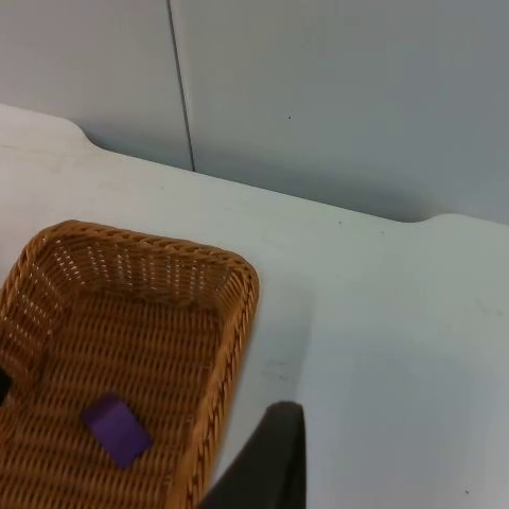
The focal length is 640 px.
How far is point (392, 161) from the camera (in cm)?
64.1
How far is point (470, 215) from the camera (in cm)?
68.2
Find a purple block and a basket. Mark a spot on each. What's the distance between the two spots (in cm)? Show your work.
Purple block: pixel (109, 419), depth: about 48.8 cm
Basket: pixel (140, 317), depth: about 57.7 cm
Offset across the image: about 7.0 cm
Depth offset = 57.7 - 48.8 = 8.9 cm
Total distance = sqrt(offset across the image^2 + depth offset^2) = sqrt(7.0^2 + 8.9^2) = 11.3 cm
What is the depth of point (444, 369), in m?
0.577
